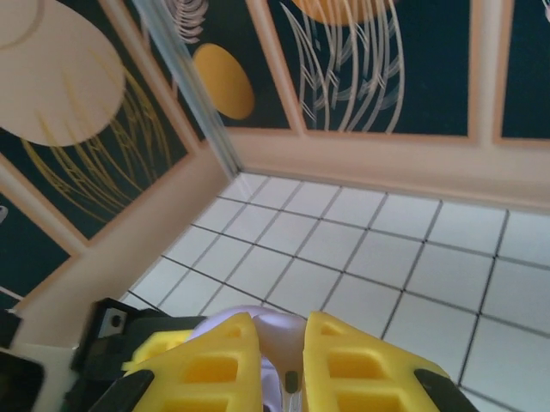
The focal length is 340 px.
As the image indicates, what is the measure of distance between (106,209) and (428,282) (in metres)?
0.634

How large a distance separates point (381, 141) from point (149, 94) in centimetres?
50.7

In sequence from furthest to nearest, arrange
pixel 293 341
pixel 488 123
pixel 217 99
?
pixel 217 99
pixel 488 123
pixel 293 341

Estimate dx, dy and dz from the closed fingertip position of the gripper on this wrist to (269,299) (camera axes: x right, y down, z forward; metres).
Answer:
(-0.011, 0.117, 0.481)

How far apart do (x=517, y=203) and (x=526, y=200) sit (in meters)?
0.013

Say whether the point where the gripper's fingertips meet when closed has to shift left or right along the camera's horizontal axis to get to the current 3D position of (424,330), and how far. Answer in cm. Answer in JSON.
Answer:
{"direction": "right", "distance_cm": 19.7}

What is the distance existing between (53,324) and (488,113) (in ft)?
2.793

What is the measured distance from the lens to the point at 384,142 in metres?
0.629

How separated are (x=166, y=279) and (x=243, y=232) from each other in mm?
186

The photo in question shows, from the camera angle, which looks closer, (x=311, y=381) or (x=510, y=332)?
(x=311, y=381)

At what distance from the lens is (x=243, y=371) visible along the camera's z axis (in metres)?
0.064

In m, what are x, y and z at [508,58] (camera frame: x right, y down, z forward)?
(0.299, -0.193, 0.430)

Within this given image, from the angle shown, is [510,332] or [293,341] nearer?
[293,341]

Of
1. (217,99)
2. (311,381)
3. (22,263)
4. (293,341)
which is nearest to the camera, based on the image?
(311,381)

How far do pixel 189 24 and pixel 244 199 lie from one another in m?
0.393

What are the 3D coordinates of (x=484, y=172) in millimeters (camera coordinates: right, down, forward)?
(345, -60, 554)

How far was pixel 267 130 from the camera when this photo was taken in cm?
79.2

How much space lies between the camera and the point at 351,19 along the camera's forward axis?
507 mm

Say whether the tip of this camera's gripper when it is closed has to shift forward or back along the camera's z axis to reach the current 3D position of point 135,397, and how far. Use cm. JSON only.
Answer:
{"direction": "back", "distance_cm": 3.7}

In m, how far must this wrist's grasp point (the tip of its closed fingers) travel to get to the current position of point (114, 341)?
0.096

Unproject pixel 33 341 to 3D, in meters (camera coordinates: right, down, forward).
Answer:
(-0.461, 0.252, 0.643)

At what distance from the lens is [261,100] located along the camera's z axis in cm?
73.8

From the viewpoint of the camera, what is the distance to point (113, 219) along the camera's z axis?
2.399ft

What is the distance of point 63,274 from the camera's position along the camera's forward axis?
66.9cm

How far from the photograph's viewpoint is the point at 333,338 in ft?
0.248

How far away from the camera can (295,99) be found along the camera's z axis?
2.231 feet

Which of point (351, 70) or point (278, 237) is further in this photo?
point (278, 237)
